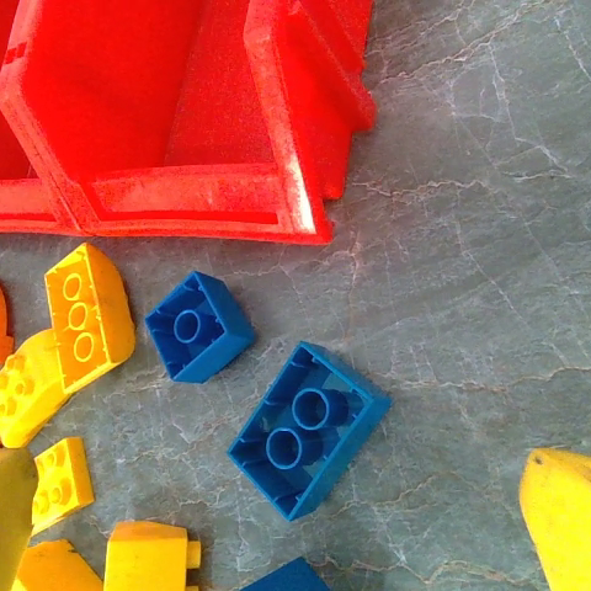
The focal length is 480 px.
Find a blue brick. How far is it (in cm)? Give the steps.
Location: (320, 409)
Opposite edges: (261, 402), (348, 464)
Size in the image = √((348 − 261)² + (464 − 402)²) = 107 px
Real size ≈ 3.5 cm
Depth = focal length × real size ÷ size in the image = 480 × 3.5 ÷ 107 = 15.7 cm
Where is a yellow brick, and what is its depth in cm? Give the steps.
Location: (64, 493)
Opposite edges: (50, 449), (64, 518)
Size in the image = √((64 − 50)² + (518 − 449)²) = 70 px
Real size ≈ 3.2 cm
Depth = focal length × real size ÷ size in the image = 480 × 3.2 ÷ 70 = 21.9 cm
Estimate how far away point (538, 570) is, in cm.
13.4
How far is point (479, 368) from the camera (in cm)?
15.2
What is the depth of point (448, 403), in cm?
15.5
